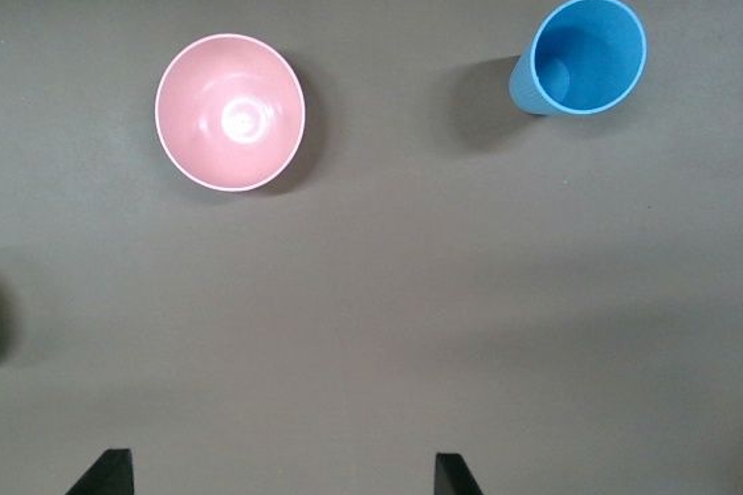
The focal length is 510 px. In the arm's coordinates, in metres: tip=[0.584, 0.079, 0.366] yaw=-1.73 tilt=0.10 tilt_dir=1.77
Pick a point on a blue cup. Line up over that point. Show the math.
Blue cup: pixel (582, 64)
Spot straight below the gripper: (340, 282)
Offset right in the image ≈ 0.214 m
Offset up in the image ≈ 0.200 m
Image right, in the arm's axes = (cos(yaw), sin(yaw)) = (cos(-1.73), sin(-1.73)) = (-0.159, -0.987)
Image up, in the arm's axes = (-sin(yaw), cos(yaw)) = (0.987, -0.159)
Move = offset right * image right + offset up * image up = 0.214 * (-0.159, -0.987) + 0.200 * (0.987, -0.159) = (0.163, -0.243) m
Goal = tip + move = (0.584, 0.079) + (0.163, -0.243) = (0.747, -0.164) m
Distance to move = sqrt(0.163^2 + (-0.243)^2) = 0.293 m
Lined up before moving (within 0.02 m)? 0.293 >= 0.02, so no
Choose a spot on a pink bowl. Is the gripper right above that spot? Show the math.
Pink bowl: pixel (229, 103)
Spot straight below the gripper: (340, 282)
Offset right in the image ≈ -0.105 m
Offset up in the image ≈ 0.177 m
Image right, in the arm's axes = (cos(yaw), sin(yaw)) = (cos(-1.73), sin(-1.73)) = (-0.159, -0.987)
Image up, in the arm's axes = (-sin(yaw), cos(yaw)) = (0.987, -0.159)
Move = offset right * image right + offset up * image up = -0.105 * (-0.159, -0.987) + 0.177 * (0.987, -0.159) = (0.191, 0.075) m
Goal = tip + move = (0.584, 0.079) + (0.191, 0.075) = (0.775, 0.154) m
Distance to move = sqrt(0.191^2 + 0.075^2) = 0.205 m
Lined up (within 0.02 m)? 0.205 >= 0.02, so no
